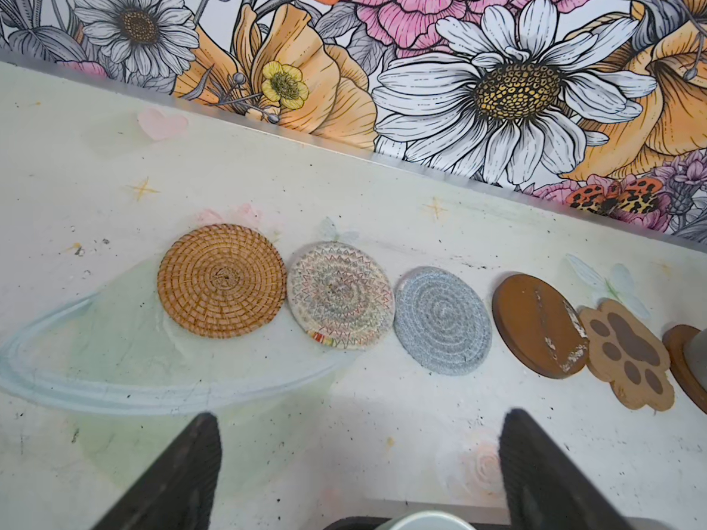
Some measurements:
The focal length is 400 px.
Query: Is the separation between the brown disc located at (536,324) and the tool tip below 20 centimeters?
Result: no
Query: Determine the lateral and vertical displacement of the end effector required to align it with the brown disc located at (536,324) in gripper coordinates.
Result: 19.0 centimeters to the right and 20.9 centimeters down
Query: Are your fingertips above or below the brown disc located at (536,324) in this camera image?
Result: below
